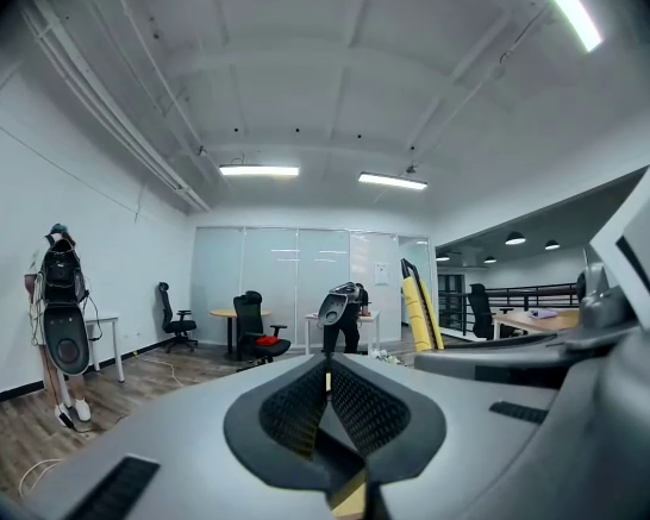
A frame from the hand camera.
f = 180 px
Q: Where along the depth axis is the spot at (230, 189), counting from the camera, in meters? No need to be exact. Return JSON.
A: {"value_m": 3.44}
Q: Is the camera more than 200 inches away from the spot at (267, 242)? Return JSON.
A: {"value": false}
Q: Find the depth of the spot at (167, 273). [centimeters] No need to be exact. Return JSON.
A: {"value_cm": 264}
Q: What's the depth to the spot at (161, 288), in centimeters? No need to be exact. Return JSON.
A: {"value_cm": 243}
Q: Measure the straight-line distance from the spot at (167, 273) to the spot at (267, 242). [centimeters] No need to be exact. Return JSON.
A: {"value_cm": 198}
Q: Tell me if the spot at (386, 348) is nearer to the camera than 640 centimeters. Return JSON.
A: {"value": true}
